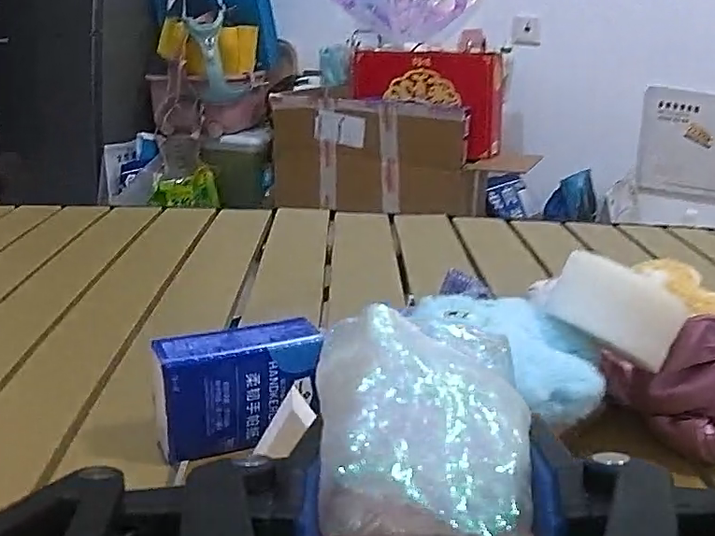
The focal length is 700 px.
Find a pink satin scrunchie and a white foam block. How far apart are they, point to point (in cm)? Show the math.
Pink satin scrunchie: at (712, 383), depth ≈ 29.9 cm
White foam block: at (614, 317), depth ≈ 28.6 cm
Offset in the image plane ≈ 6.1 cm
Depth offset = 29.9 - 28.6 = 1.3 cm
Straight-line distance = √(offset in the image plane² + depth offset²) = √(6.1² + 1.3²) = 6.2 cm
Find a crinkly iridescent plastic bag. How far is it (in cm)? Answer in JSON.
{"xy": [422, 430], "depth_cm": 12.8}
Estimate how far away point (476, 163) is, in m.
1.777
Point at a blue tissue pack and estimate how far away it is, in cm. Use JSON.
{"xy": [235, 397], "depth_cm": 29.1}
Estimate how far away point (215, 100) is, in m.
2.092
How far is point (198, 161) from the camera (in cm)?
214.8
